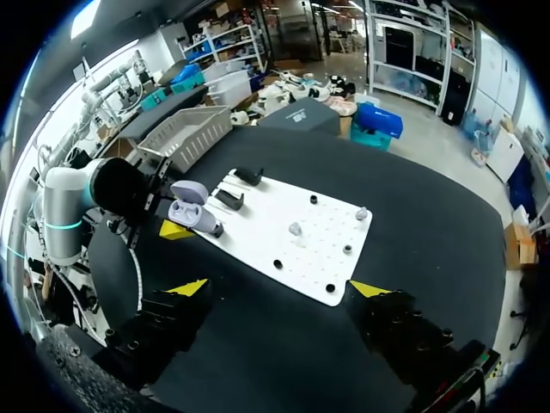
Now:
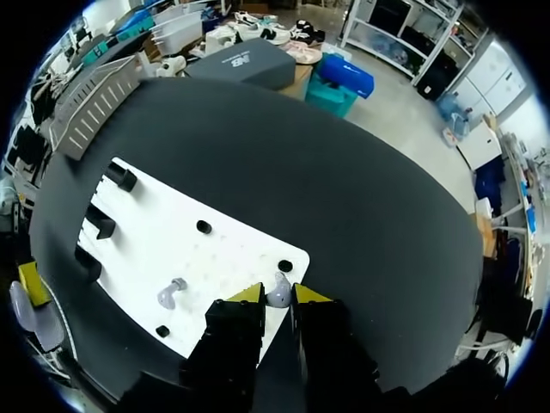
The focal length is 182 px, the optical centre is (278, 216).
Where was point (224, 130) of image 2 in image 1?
[313, 157]
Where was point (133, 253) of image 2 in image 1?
[256, 218]
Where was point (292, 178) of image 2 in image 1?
[356, 178]
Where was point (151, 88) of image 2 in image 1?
[243, 131]
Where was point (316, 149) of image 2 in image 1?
[367, 164]
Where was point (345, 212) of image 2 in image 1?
[388, 194]
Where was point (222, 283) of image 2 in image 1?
[325, 228]
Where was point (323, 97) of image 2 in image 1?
[364, 143]
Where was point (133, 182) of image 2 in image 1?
[259, 180]
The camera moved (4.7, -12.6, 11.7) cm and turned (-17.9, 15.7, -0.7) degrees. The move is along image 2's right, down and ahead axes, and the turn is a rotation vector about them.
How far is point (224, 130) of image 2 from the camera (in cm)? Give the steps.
In image 1: (313, 157)
Lens distortion: too large to triangulate
Depth by eye ≈ 19.6 cm
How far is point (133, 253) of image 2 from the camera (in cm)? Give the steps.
In image 1: (256, 218)
Lens distortion: too large to triangulate
Depth by eye ≈ 14.8 cm
